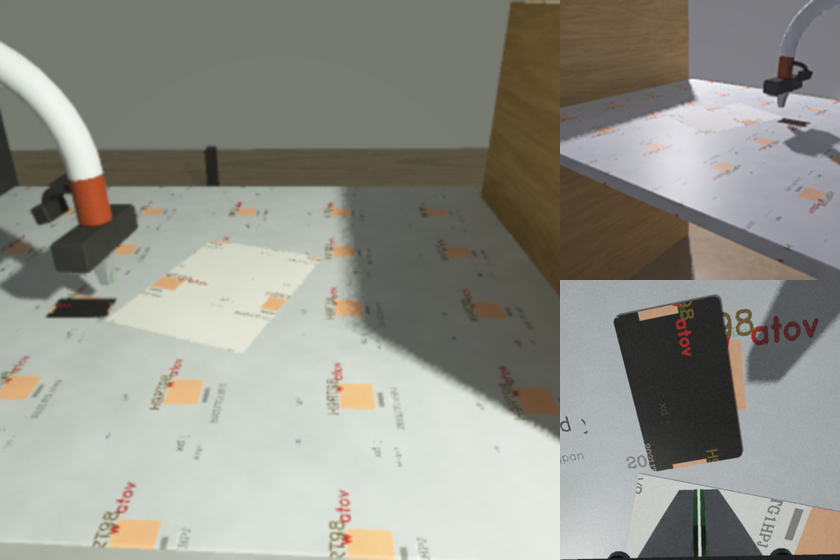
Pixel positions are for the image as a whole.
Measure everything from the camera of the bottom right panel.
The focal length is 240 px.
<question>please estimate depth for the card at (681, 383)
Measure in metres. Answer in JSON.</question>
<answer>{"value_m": 0.128}</answer>
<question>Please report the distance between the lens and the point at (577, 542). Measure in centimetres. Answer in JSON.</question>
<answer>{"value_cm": 15.3}</answer>
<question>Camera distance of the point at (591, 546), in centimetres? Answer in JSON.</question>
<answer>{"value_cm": 15.4}</answer>
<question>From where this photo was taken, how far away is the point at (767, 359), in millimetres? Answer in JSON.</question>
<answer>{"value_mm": 126}</answer>
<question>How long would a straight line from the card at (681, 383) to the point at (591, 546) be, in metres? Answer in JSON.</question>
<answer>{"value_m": 0.121}</answer>
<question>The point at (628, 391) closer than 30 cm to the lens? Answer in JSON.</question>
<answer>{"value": true}</answer>
